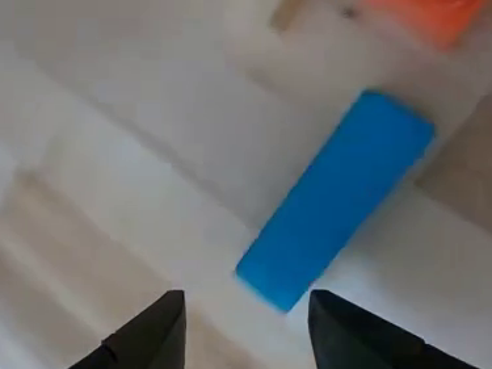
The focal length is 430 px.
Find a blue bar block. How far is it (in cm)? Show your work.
Position in the image: (382, 135)
Edge pixels: (258, 292), (405, 108)
Span in pixels = √((405 − 258)² + (292 − 108)²) = 236 px
Real span ≈ 7.5 cm
Distance = focal length × real span / span in pixels = 430 × 7.5 / 236 = 13.7 cm
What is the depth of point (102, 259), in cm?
19.1
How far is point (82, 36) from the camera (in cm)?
17.6
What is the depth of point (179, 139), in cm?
16.8
